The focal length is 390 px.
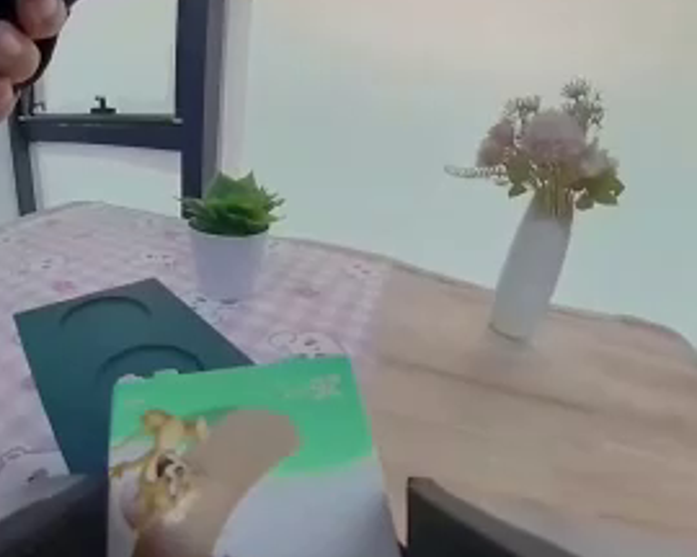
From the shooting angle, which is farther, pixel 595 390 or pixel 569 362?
pixel 569 362

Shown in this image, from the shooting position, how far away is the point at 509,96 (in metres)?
0.95

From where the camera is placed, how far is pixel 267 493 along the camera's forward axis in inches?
3.21

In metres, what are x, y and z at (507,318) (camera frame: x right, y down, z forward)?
(0.224, 0.054, 0.548)

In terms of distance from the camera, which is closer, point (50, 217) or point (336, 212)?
point (50, 217)

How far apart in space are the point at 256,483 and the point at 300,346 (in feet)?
1.20

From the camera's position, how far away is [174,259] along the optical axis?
603 millimetres

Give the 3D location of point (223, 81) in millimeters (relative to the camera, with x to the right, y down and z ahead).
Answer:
(-355, -604, 1061)

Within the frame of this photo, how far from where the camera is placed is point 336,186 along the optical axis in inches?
44.58

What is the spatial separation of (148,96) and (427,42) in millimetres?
869

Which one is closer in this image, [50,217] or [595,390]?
[595,390]

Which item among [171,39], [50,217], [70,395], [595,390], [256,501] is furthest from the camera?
[171,39]

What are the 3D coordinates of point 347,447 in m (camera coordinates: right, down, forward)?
(0.001, 0.042, 0.093)

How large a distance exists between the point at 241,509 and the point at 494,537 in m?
0.05

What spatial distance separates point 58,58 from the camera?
1.12m

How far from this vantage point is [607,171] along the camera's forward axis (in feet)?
1.37

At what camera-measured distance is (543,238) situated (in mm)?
500

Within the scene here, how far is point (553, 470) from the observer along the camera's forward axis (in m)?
0.34

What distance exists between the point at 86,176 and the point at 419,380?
1415 millimetres

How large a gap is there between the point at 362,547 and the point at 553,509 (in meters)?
0.30

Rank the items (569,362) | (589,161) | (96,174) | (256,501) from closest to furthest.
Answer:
(256,501) → (589,161) → (569,362) → (96,174)

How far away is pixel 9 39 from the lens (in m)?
0.09

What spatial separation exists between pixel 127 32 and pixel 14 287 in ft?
3.50
